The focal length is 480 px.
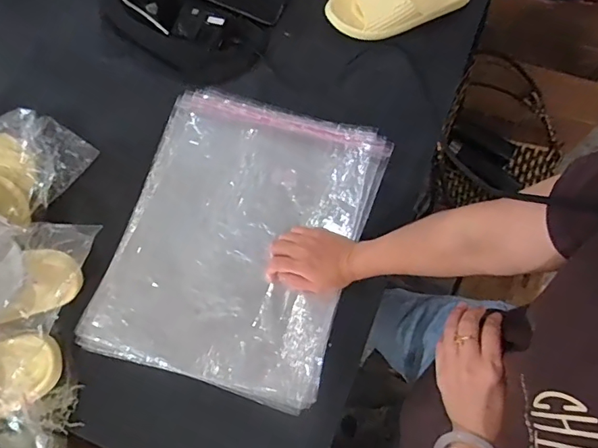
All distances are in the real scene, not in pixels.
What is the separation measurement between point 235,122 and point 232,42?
0.15 meters

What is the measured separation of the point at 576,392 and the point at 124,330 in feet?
1.65

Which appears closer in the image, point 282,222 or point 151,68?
point 282,222

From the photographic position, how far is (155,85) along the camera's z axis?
2.520 ft

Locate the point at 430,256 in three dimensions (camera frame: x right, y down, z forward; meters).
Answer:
(0.134, 0.033, 0.493)

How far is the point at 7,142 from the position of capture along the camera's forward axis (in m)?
0.64

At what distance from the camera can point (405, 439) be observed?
0.66 meters

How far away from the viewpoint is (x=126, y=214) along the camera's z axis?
2.341ft

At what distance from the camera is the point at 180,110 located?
28.68 inches

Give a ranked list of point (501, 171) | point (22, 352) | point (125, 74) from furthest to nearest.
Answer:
point (501, 171) → point (125, 74) → point (22, 352)

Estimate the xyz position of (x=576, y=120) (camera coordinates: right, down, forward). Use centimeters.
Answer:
(79.9, -29.8, 139.3)

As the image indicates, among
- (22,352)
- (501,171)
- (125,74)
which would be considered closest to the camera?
(22,352)

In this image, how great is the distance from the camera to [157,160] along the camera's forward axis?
70.1 centimetres

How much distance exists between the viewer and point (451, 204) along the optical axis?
1.31 meters

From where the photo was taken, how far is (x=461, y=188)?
129.8 cm

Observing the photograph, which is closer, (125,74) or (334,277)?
(334,277)

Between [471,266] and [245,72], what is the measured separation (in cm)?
48.8

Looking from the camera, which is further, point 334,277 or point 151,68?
point 151,68

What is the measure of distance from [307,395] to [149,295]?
0.781 ft

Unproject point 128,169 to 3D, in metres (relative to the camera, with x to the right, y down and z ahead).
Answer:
(-0.266, -0.085, 0.756)

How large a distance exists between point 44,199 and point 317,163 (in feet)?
1.24

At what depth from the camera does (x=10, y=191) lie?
2.110 feet

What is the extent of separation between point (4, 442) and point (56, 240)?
23.8cm
